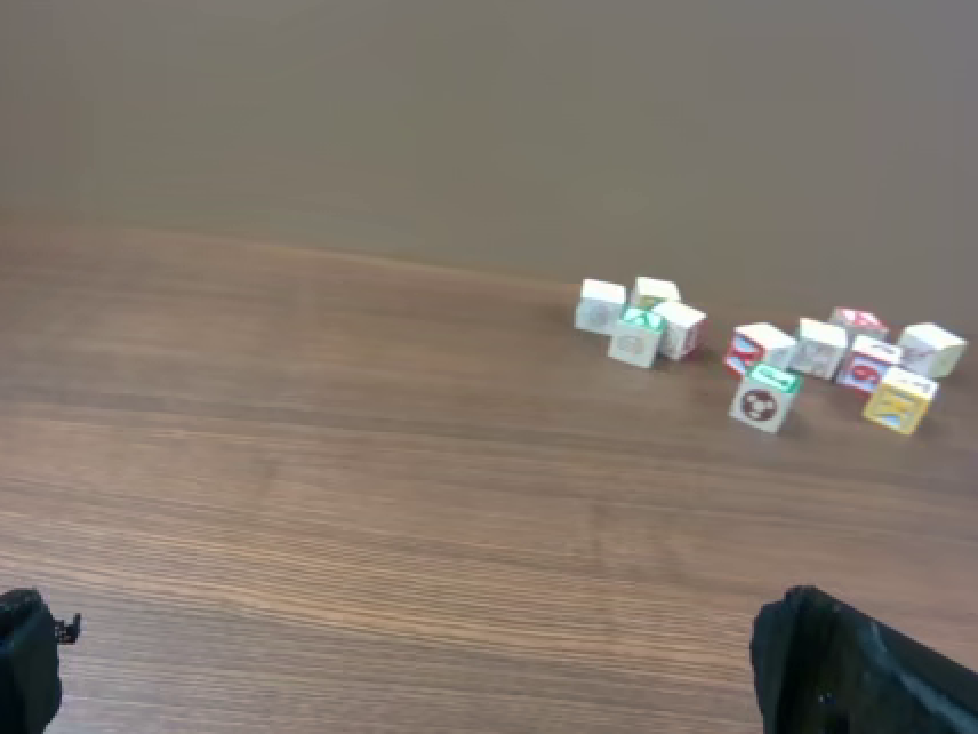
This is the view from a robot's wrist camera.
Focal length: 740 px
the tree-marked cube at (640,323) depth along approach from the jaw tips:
40 centimetres
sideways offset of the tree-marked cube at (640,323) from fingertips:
Right: 15 centimetres
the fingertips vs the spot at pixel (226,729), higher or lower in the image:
Higher
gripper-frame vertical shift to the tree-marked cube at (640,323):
Down: 12 centimetres
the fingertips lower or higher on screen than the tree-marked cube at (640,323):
Lower
